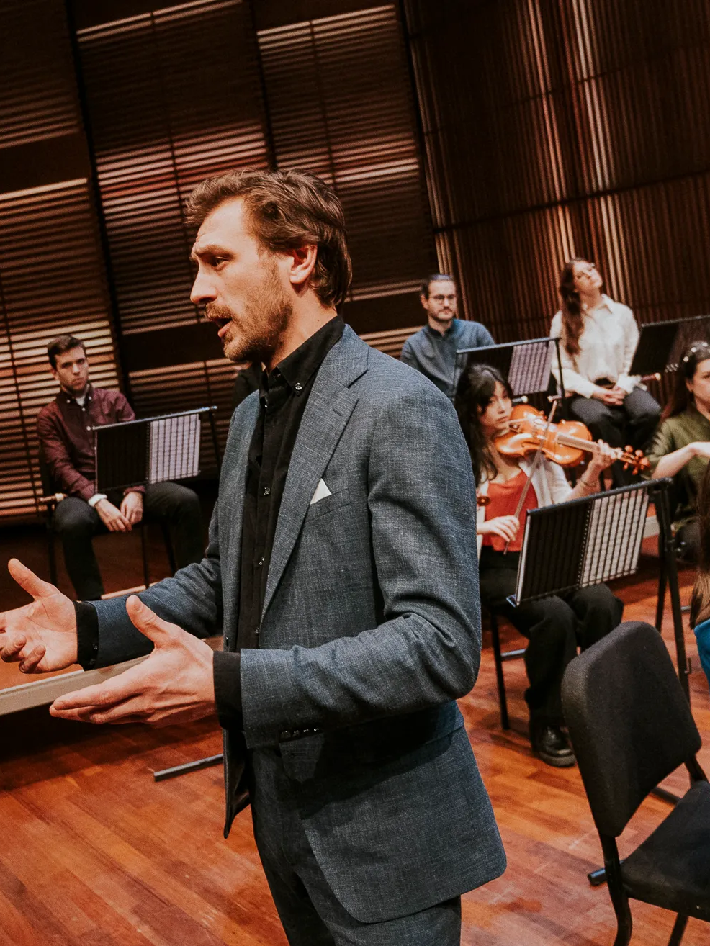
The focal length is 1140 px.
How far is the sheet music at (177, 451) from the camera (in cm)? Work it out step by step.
Opposite edges: (175, 415), (174, 479)
Physical span ≈ 29.1 cm
Span in the image = √((175 − 174)² + (479 − 415)²) = 64 px
Distance from the camera = focal length × physical span ÷ span in the image = 1140 × 29.1 ÷ 64 = 518.3 cm
